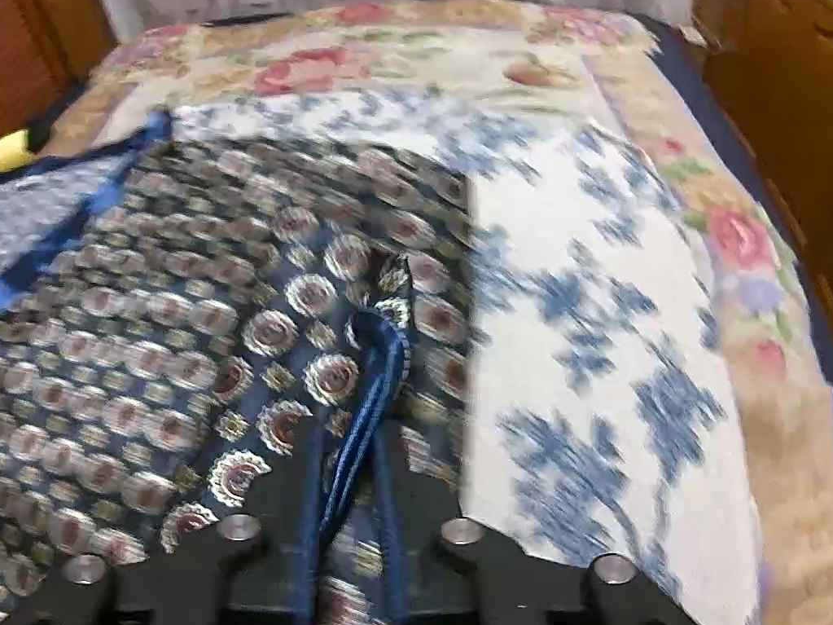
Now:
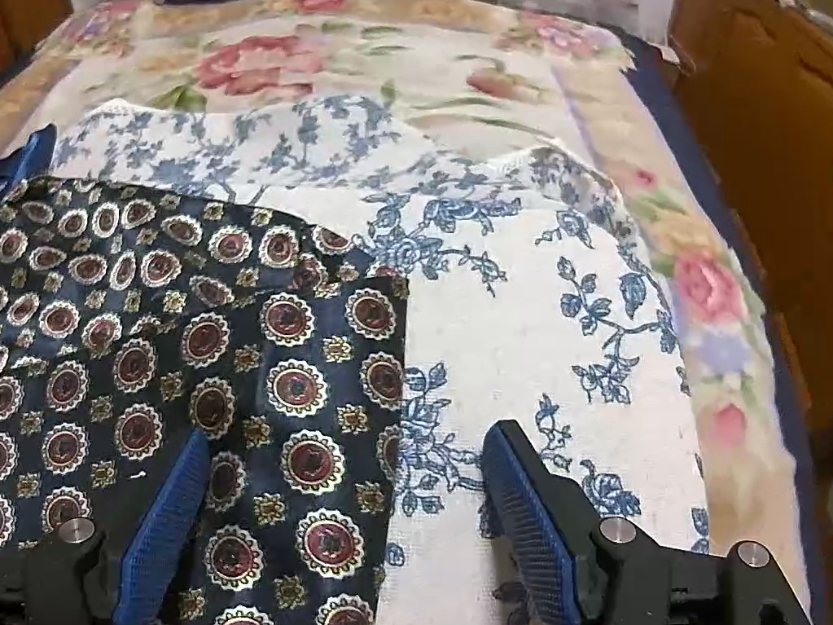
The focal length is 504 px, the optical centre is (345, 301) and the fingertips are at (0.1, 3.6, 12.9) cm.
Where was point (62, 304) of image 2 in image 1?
[209, 218]
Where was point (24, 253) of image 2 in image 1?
[168, 189]
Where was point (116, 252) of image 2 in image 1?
[248, 179]
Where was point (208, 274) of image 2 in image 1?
[330, 188]
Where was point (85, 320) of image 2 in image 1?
[231, 226]
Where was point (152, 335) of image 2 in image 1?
[291, 225]
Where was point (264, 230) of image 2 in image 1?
[366, 157]
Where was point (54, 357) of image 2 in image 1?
[210, 249]
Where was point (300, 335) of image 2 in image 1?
[406, 232]
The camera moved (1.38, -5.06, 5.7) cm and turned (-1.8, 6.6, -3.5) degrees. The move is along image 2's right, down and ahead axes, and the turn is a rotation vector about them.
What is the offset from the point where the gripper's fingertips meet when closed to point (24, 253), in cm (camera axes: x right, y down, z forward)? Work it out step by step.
In image 1: (168, 189)
Lens distortion: noticeable, but triangulation still works here
Without the rotation = (168, 189) rotated by (1.8, -6.6, 3.5) degrees = (106, 153)
Disparity in y = 153 - 253 = -100 px
Pixels from centre = 153 - 301 = -148 px
Depth = (focal length * move down - pixels from centre * move ahead) / disparity = (504 * (-5.06) - (-148) * 5.7) / (-100) = (-2550.24 - (-843.6)) / (-100) = -1706.64 / (-100) = 17.1 cm
Right of the camera ~ -12.9 cm
Down from the camera ~ -1.9 cm
From the fingertips = (right, down, depth) - fingertips = (-12.9, -1.9, 17.1) - (0.1, 3.6, 12.9) = (-13.0, -5.5, 4.2) cm
Would the fingertips close on that exact spot? no
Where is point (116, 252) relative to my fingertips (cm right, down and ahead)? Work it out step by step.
In image 1: (248, 179)
Lens distortion: noticeable, but triangulation still works here
Without the rotation = (248, 179) rotated by (1.8, -6.6, 3.5) degrees = (194, 151)
Disparity in y = 151 - 252 = -101 px
Pixels from centre = 151 - 301 = -150 px
Depth = (focal length * move down - pixels from centre * move ahead) / disparity = (504 * (-5.06) - (-150) * 5.7) / (-101) = (-2550.24 - (-855)) / (-101) = -1695.24 / (-101) = 16.8 cm
Right of the camera ~ -8.3 cm
Down from the camera ~ -1.8 cm
From the fingertips = (right, down, depth) - fingertips = (-8.3, -1.8, 16.8) - (0.1, 3.6, 12.9) = (-8.4, -5.4, 3.9) cm
Would the fingertips close on that exact spot? no
